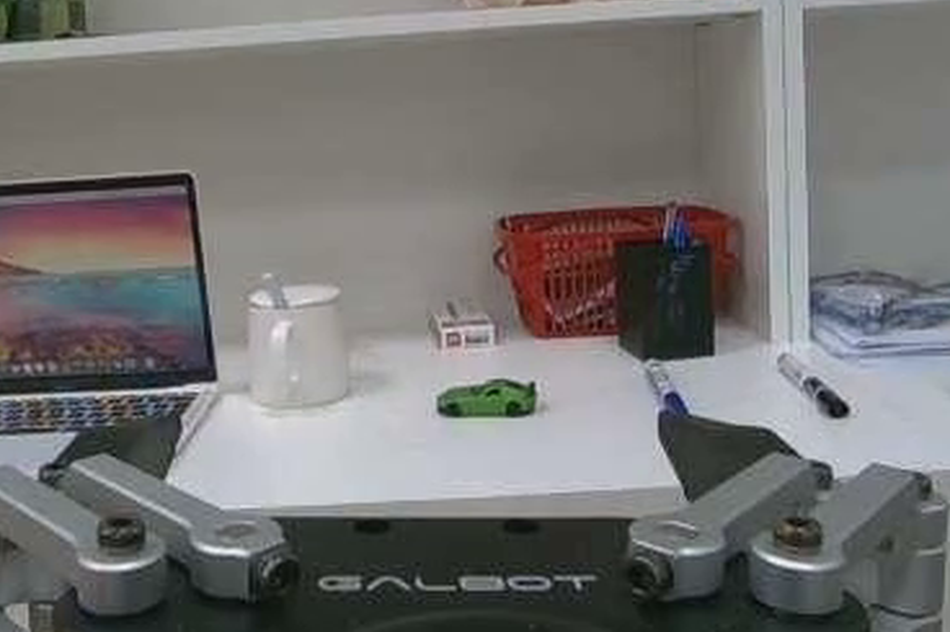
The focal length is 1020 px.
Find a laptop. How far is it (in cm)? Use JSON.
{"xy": [50, 300], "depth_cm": 93.6}
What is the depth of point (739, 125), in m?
1.06
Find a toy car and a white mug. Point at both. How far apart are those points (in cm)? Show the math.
Toy car: at (502, 398), depth ≈ 83.0 cm
White mug: at (295, 344), depth ≈ 88.5 cm
Gap across the image ≈ 17.7 cm
Depth gap = 88.5 - 83.0 = 5.5 cm
Distance = √(gap across the image² + depth gap²) = √(17.7² + 5.5²) = 18.5 cm
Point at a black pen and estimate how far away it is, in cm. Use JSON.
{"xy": [806, 383], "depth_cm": 83.6}
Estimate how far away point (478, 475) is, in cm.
71.3
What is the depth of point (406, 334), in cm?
113.8
